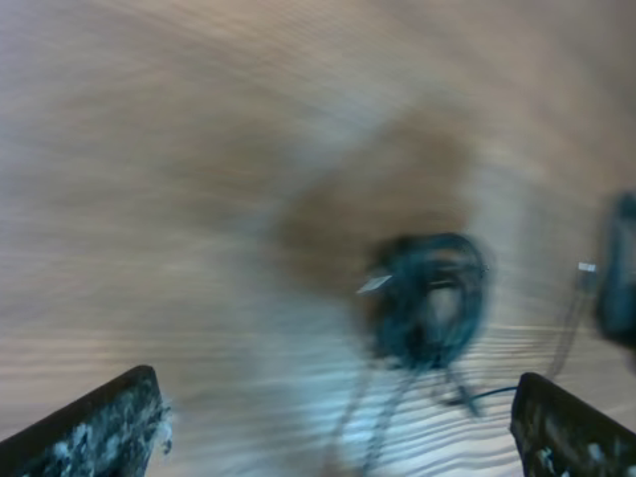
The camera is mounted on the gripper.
[request] Now find how far the surface at [159, 196] is from the surface at [170, 48]. (in centimetres) Reply in plain English.
[reply] Between the surface at [170, 48] and the surface at [159, 196], the distance is 5.8 cm.
[request] Now find how far the surface at [135, 167] is from the surface at [391, 235]. (in centimetres) Reply in plain English.
[reply] Between the surface at [391, 235] and the surface at [135, 167], the distance is 14.3 cm.
[request] Now find how far the surface at [414, 455] is from the surface at [314, 330]. (in centimetres) Reply in plain English.
[reply] Between the surface at [314, 330] and the surface at [414, 455], the distance is 15.0 cm.
[request] From this vantage point, how far off is the surface at [159, 196], in centimetres? Reply in plain English.
[reply] The surface at [159, 196] has a depth from the camera of 17.9 cm.
